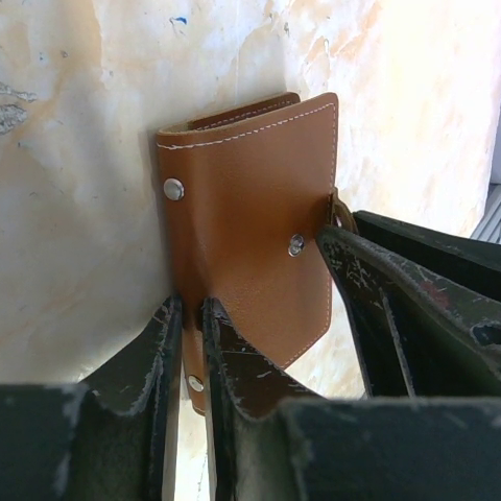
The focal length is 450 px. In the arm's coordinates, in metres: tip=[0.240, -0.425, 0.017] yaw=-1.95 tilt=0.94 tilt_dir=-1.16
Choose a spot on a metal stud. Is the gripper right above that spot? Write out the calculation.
Metal stud: at (174, 190)
Going straight down, the gripper lands at: (190, 308)
Error right in the image: about -0.007 m
Error up in the image: about 0.040 m
Image right, in the arm's axes = (cos(yaw), sin(yaw)) = (cos(-1.95), sin(-1.95)) = (-0.370, -0.929)
Image up, in the arm's axes = (-sin(yaw), cos(yaw)) = (0.929, -0.370)
Move = error right * image right + error up * image up = -0.007 * (-0.370, -0.929) + 0.040 * (0.929, -0.370) = (0.040, -0.008) m
Goal = tip + move = (0.240, -0.425) + (0.040, -0.008) = (0.280, -0.433) m
Distance to move = sqrt(0.040^2 + (-0.008)^2) = 0.041 m
Lined up (within 0.02 m)? 0.041 >= 0.02, so no
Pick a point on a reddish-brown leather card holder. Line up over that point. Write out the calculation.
Reddish-brown leather card holder: at (248, 157)
Going straight down, the gripper lands at: (190, 308)
Error right in the image: about 0.016 m
Error up in the image: about 0.049 m
Image right, in the arm's axes = (cos(yaw), sin(yaw)) = (cos(-1.95), sin(-1.95)) = (-0.370, -0.929)
Image up, in the arm's axes = (-sin(yaw), cos(yaw)) = (0.929, -0.370)
Move = error right * image right + error up * image up = 0.016 * (-0.370, -0.929) + 0.049 * (0.929, -0.370) = (0.040, -0.033) m
Goal = tip + move = (0.240, -0.425) + (0.040, -0.033) = (0.280, -0.458) m
Distance to move = sqrt(0.040^2 + (-0.033)^2) = 0.052 m
Lined up to begin with (within 0.02 m)? 0.052 >= 0.02, so no
